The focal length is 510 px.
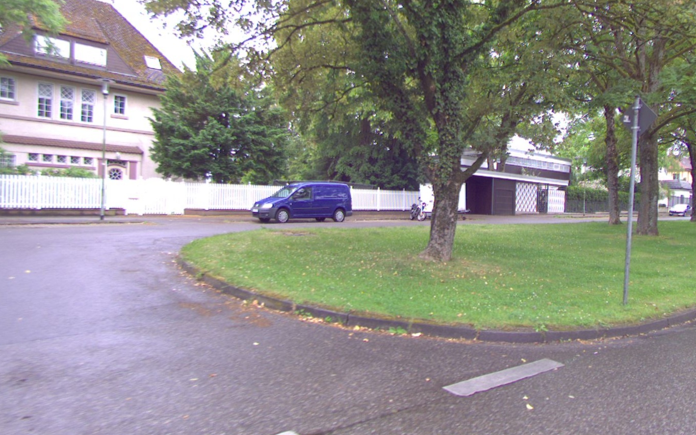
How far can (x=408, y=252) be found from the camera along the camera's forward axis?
10.7 metres

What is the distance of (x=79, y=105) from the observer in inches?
1117

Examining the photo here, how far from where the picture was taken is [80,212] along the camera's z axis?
71.4 feet

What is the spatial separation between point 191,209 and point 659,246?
19.9m

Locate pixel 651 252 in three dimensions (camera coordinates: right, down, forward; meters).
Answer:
(8.42, 0.94, 13.36)

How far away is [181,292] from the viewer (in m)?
7.56

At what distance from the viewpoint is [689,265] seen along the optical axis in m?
11.5

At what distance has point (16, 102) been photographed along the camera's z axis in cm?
2660

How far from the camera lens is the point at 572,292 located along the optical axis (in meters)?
7.94

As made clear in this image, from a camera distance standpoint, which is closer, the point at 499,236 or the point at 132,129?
the point at 499,236

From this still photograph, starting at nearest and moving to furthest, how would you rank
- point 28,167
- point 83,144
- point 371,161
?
point 28,167 < point 83,144 < point 371,161

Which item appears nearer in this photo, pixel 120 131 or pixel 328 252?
pixel 328 252

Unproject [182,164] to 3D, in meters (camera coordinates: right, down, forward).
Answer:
(-7.75, -2.41, 24.68)

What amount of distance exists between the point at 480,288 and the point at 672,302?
9.48 ft

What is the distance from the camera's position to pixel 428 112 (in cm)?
985

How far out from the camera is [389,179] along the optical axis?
32.6 meters

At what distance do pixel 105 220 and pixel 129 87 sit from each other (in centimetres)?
1238

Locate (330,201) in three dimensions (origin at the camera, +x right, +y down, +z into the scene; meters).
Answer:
(-0.78, -0.73, 23.45)

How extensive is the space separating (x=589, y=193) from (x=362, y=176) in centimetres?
2838

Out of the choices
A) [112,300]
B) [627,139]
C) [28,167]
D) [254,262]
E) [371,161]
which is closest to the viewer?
[112,300]

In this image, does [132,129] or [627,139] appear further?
[132,129]

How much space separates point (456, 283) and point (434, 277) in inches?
17.7

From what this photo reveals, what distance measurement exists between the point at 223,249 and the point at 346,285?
3.89m
